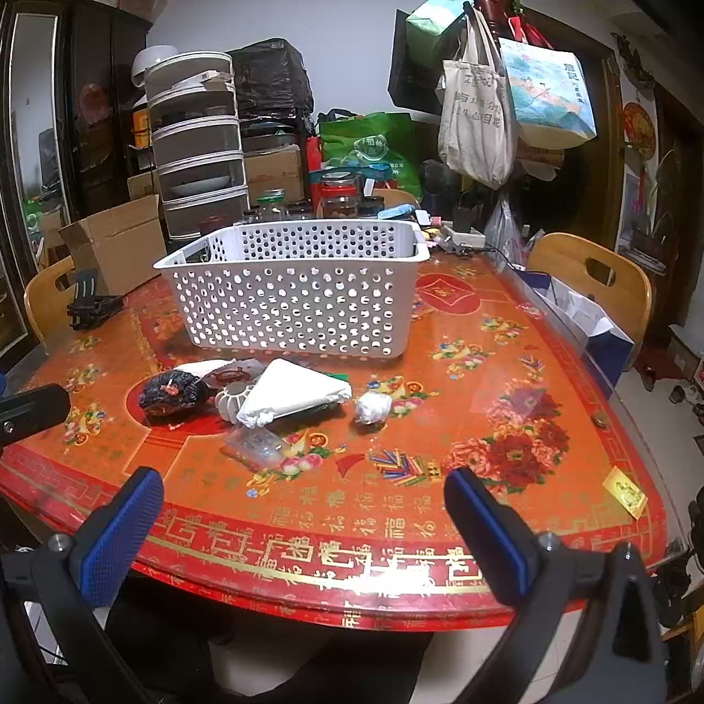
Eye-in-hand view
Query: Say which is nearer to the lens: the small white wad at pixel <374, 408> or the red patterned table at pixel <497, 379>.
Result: the small white wad
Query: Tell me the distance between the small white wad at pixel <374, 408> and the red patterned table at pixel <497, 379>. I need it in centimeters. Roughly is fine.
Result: 16 cm
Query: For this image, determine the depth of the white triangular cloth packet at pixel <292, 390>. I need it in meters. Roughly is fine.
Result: 0.28 m
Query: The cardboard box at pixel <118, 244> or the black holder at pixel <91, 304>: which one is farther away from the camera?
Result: the cardboard box
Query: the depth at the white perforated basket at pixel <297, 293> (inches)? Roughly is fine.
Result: 13 in
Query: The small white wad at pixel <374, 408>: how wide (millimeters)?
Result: 34 mm
